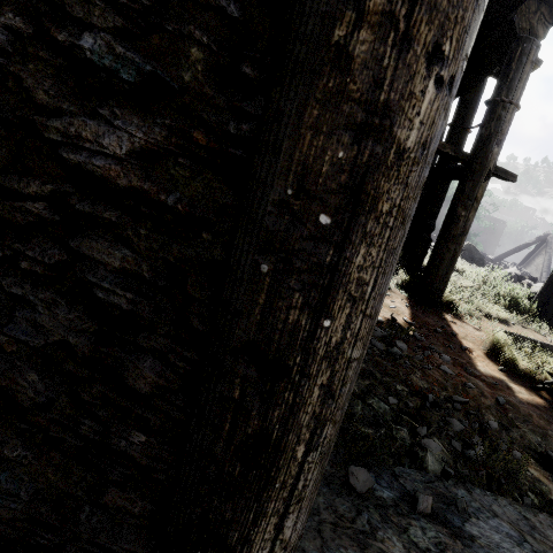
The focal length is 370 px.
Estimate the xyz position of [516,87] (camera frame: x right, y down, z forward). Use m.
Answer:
(3.57, -2.80, 5.20)

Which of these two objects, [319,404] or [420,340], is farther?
[420,340]

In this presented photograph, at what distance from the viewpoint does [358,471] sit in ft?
7.46

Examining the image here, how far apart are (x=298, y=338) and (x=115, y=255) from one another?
0.64 meters

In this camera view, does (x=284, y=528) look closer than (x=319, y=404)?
No

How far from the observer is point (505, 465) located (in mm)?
2810

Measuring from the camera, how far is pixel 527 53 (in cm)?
509

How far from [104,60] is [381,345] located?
137 inches

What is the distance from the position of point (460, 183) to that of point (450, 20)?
18.3 ft

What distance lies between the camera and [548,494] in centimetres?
270

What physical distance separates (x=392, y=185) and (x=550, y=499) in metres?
3.13

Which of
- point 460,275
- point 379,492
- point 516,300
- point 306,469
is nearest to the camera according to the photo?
point 306,469

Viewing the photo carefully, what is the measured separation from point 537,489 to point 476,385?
3.61ft

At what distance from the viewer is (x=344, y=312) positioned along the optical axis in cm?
104

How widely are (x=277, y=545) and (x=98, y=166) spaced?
53.7 inches

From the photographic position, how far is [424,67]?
89 centimetres

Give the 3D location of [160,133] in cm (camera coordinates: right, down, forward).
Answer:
(-34, -43, 112)

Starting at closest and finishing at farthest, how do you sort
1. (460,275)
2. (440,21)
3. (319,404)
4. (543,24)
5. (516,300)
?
(440,21), (319,404), (543,24), (516,300), (460,275)

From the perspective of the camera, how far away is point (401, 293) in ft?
20.6

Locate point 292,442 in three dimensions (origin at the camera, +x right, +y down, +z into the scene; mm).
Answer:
(51, 501, 1119)

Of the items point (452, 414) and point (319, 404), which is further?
point (452, 414)

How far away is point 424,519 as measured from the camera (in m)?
2.18

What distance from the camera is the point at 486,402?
3.44 m
